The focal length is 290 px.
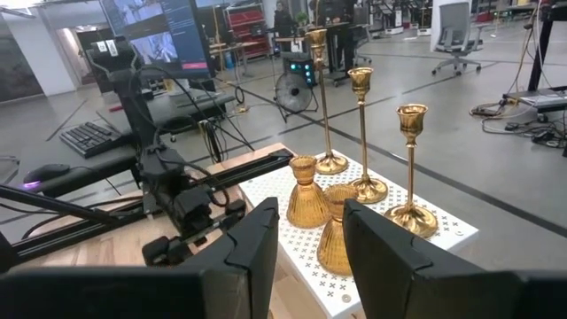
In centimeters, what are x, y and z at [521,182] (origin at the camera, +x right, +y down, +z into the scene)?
(165.3, 14.7, 197.5)

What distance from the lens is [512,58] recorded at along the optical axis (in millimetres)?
4534

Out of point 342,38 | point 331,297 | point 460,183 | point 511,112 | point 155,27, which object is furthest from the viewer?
point 342,38

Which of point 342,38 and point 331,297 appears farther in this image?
point 342,38

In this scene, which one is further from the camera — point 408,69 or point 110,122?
point 408,69

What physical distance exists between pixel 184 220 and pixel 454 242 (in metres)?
0.381

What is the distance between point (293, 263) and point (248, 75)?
18.909 feet

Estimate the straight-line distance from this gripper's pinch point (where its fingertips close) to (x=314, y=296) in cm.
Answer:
24.2

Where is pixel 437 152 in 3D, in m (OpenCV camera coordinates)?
(1.336, -0.070, 2.484)

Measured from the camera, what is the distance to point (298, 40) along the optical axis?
15.975ft

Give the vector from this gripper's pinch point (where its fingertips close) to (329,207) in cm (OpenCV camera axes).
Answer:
(4.0, 3.3, 20.9)

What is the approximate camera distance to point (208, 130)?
5.228 feet

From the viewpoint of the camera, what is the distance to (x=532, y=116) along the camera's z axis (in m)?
2.771

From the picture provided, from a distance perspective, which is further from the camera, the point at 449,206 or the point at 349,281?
the point at 449,206

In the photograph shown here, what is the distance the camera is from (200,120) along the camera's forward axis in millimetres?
1138

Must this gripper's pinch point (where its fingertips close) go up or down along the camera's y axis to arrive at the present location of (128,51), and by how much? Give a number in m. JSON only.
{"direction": "up", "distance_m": 0.223}

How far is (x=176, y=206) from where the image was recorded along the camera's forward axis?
459mm

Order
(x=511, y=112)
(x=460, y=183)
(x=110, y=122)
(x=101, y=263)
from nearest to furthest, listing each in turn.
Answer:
(x=101, y=263) → (x=110, y=122) → (x=460, y=183) → (x=511, y=112)

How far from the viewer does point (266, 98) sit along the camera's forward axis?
4.852 meters

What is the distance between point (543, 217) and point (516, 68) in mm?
3460

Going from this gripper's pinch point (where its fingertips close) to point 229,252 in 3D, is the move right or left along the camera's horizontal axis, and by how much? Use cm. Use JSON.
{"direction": "left", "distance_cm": 2.3}

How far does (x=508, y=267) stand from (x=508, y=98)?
2.397m

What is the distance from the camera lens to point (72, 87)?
5351 mm

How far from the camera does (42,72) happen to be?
504.2cm

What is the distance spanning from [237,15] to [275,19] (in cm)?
70.3

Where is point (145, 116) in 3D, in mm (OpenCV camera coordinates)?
(-258, -83, 534)

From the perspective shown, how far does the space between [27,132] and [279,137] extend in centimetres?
344.7
